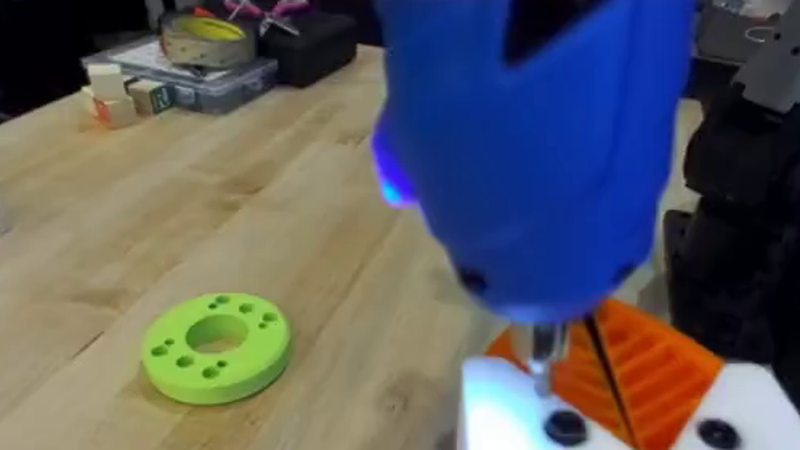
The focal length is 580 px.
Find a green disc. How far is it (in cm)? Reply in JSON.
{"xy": [217, 341], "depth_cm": 38.6}
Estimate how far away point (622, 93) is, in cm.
7.5
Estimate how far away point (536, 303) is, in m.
0.095
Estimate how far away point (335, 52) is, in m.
0.827
